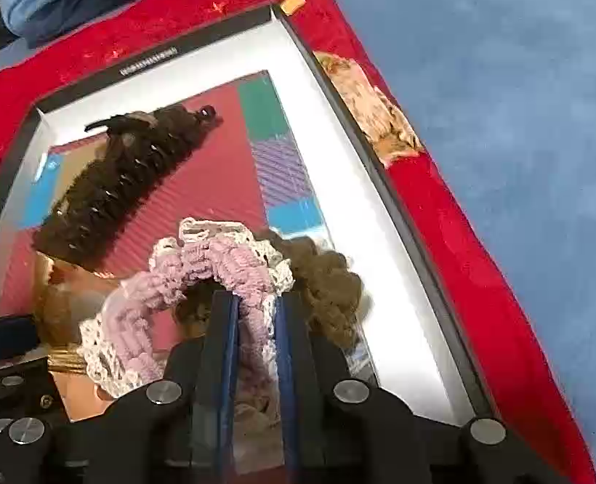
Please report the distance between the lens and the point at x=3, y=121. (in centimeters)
I'd estimate 40.7 centimeters.
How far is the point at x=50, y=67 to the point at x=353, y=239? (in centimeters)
Best guess: 49.2 centimeters.
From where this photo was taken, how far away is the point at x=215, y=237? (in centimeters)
Around 13.4 centimeters.
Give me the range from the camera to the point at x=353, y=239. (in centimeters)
Roughly 18.1 centimeters.
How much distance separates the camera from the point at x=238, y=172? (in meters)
Its depth is about 0.230 meters.
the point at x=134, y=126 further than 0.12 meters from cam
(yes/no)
Yes
